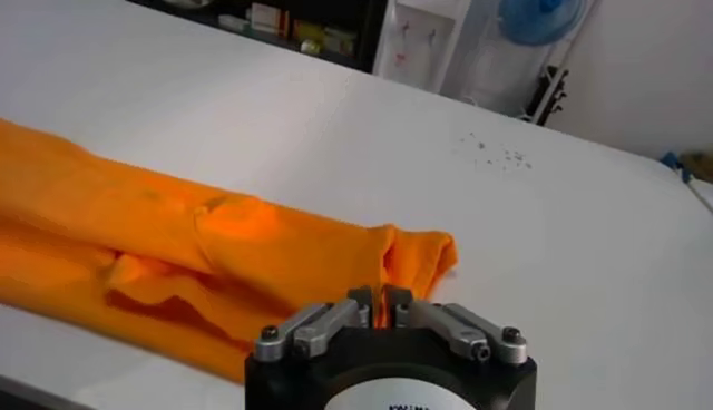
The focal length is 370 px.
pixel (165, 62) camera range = 52.3 cm
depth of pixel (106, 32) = 56.0 cm
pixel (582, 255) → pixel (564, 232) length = 3.6 cm
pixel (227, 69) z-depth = 55.1 cm
